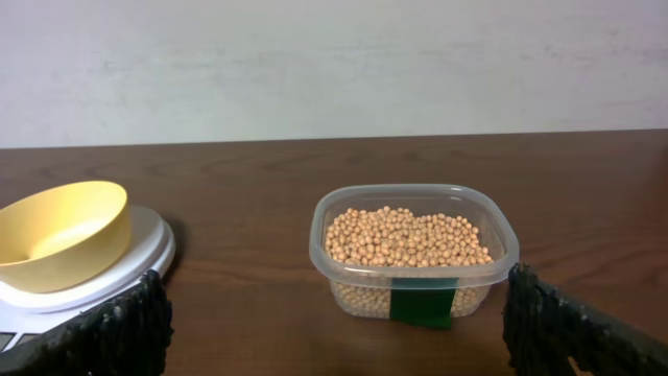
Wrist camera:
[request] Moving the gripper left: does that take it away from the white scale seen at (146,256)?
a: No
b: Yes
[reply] a
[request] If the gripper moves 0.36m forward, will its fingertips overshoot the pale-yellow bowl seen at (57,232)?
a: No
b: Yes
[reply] b
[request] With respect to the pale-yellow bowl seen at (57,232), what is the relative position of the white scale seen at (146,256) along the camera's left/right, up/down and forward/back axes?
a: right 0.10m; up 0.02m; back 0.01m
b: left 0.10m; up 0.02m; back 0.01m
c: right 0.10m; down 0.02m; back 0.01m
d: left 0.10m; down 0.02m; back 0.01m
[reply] c
